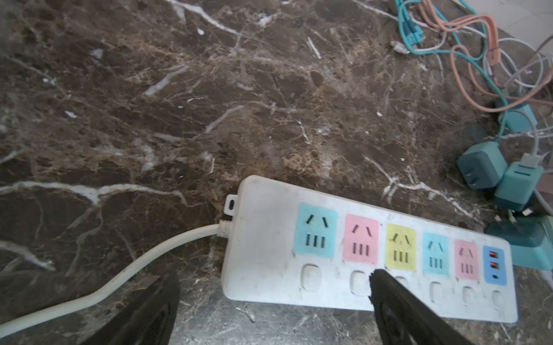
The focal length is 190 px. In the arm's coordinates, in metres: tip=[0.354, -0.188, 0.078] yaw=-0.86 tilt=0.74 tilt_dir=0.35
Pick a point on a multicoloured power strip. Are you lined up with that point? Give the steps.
Multicoloured power strip: at (310, 241)
Spot straight below the gripper: (254, 266)
Gap right in the image ≈ 0.042 m
Gap up in the image ≈ 0.013 m
Image right, in the arm's axes = (cos(yaw), sin(yaw)) = (cos(-0.86), sin(-0.86)) = (0.652, -0.758)
Image up, in the arm's axes = (-sin(yaw), cos(yaw)) = (0.758, 0.652)
Move = gap right * image right + gap up * image up = 0.042 * (0.652, -0.758) + 0.013 * (0.758, 0.652) = (0.037, -0.023) m
New position = tip + move = (0.354, -0.188) + (0.037, -0.023) = (0.391, -0.211) m
Length of the move = sqrt(0.037^2 + (-0.023)^2) = 0.044 m
Lined up (within 0.02 m)? 0.044 >= 0.02, so no
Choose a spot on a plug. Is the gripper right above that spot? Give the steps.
Plug: at (481, 164)
Spot straight below the gripper: (254, 266)
Gap right in the image ≈ 0.274 m
Gap up in the image ≈ 0.086 m
Image right, in the arm's axes = (cos(yaw), sin(yaw)) = (cos(-0.86), sin(-0.86)) = (0.652, -0.758)
Image up, in the arm's axes = (-sin(yaw), cos(yaw)) = (0.758, 0.652)
Move = gap right * image right + gap up * image up = 0.274 * (0.652, -0.758) + 0.086 * (0.758, 0.652) = (0.244, -0.152) m
New position = tip + move = (0.354, -0.188) + (0.244, -0.152) = (0.598, -0.340) m
Length of the move = sqrt(0.244^2 + (-0.152)^2) = 0.287 m
Lined up (within 0.02 m)? 0.287 >= 0.02, so no
